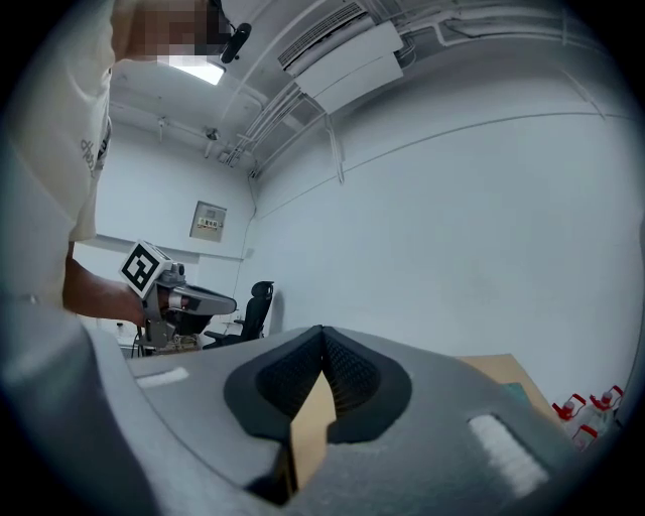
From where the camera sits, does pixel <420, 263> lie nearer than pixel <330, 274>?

Yep

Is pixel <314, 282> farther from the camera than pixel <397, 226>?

Yep

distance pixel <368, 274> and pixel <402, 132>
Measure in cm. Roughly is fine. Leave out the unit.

113

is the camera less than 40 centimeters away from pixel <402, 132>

Nope

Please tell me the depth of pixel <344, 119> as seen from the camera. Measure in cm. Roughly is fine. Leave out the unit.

134

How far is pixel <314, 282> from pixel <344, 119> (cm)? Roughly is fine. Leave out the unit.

177

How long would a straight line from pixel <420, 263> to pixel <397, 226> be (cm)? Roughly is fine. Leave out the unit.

27

